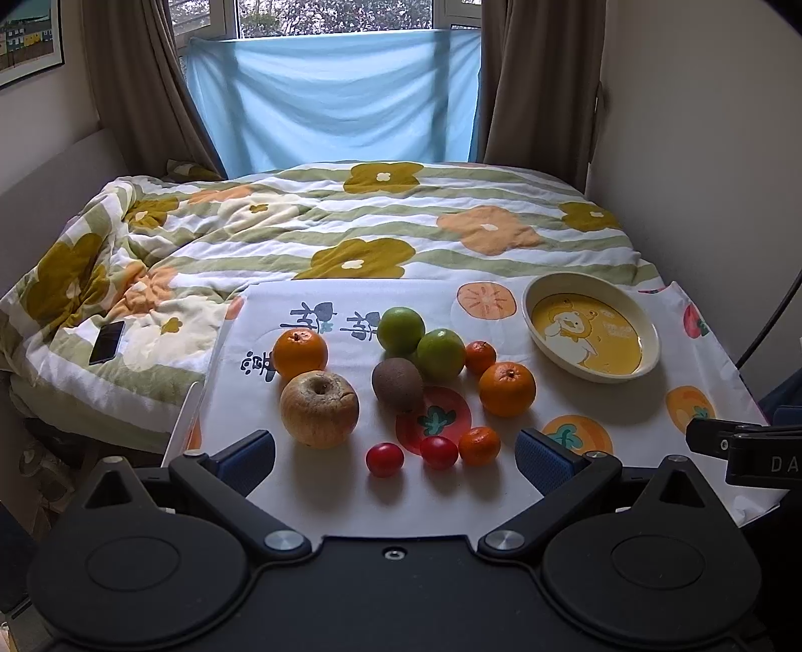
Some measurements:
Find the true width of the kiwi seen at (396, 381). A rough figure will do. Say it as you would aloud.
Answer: five centimetres
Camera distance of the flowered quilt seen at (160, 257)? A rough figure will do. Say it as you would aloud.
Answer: ninety-four centimetres
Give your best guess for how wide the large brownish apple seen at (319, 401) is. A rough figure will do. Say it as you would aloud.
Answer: seven centimetres
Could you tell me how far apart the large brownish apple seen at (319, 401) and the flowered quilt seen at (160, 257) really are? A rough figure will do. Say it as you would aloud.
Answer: ninety-six centimetres
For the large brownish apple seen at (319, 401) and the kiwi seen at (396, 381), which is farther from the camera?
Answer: the kiwi
